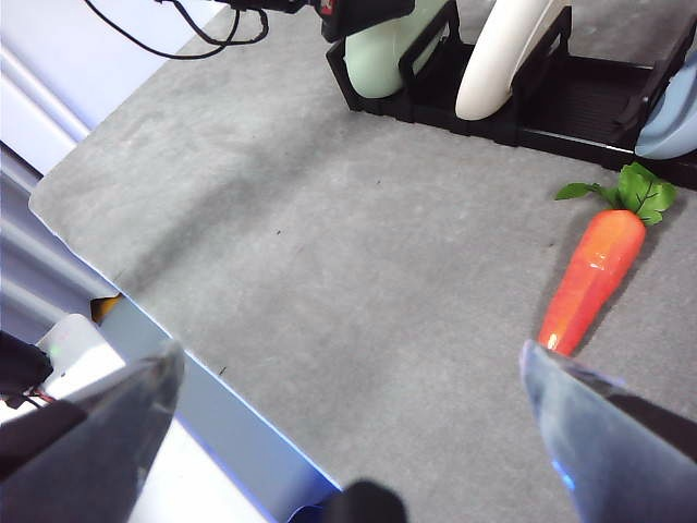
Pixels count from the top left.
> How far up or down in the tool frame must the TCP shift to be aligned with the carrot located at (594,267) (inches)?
down 2.4
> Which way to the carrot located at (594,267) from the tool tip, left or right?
right
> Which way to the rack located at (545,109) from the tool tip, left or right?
right
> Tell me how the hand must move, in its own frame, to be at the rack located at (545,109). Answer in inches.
right 7.3, up 1.4 and forward 15.4
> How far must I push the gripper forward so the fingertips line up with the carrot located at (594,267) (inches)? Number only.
8.5
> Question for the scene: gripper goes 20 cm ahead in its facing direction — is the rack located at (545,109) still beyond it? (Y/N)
Y
